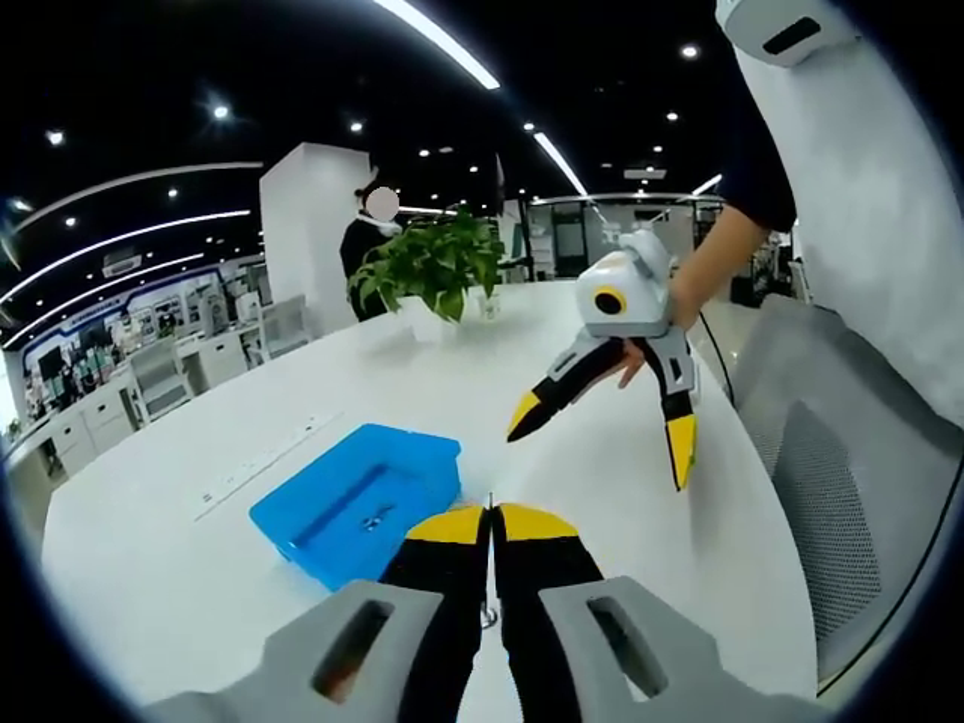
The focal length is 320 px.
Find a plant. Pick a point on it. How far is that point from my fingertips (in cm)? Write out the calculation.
Where the fingertips would meet: pixel (497, 513), depth ≈ 11.6 cm
Plant: pixel (446, 255), depth ≈ 65.2 cm
Ahead = object depth - fingertip depth = 65.2 - 11.6 = 53.6 cm
Right of the fingertips ≈ -9.4 cm
Down from the fingertips ≈ -29.0 cm
Total distance = sqrt(ahead^2 + right^2 + down^2) = sqrt(53.6^2 + (-9.4)^2 + (-29.0)^2) = 61.7 cm
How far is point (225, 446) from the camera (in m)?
0.38
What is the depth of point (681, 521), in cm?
19.9
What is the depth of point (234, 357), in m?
1.93
